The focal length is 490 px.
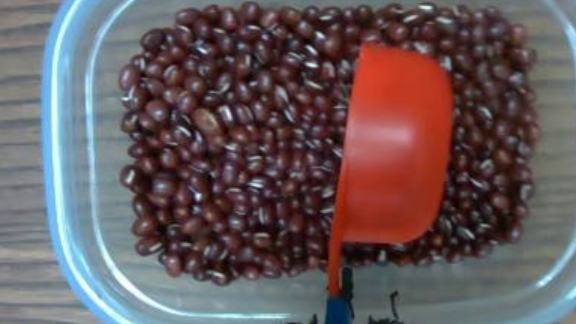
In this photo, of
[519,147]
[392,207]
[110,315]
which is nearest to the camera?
[392,207]

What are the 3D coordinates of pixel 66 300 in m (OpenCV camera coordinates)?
(-0.091, 0.058, 0.214)

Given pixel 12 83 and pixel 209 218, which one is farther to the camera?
pixel 12 83

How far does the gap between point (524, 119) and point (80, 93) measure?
0.573 feet

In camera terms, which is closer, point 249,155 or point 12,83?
point 249,155

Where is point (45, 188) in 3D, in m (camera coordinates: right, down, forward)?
(-0.097, 0.011, 0.212)

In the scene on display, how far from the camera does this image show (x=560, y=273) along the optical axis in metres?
0.19

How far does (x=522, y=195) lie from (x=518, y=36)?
5.5 centimetres

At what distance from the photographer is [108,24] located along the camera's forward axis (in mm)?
212

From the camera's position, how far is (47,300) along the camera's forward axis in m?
0.21

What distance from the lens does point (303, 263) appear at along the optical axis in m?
0.17

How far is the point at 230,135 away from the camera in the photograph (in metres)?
0.17

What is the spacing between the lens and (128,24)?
0.21 m

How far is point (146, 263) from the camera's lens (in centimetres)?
21.1

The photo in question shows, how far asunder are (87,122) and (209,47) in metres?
0.08

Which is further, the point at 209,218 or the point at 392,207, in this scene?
the point at 209,218

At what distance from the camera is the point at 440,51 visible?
162 millimetres

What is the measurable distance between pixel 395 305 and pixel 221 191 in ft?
0.29

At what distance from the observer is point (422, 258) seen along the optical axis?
0.17 metres

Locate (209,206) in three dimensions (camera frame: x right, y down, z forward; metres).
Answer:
(-0.026, 0.015, 0.168)

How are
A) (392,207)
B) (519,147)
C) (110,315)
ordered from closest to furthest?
(392,207) < (519,147) < (110,315)

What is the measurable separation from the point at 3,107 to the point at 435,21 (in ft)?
0.58

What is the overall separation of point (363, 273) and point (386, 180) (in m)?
0.08
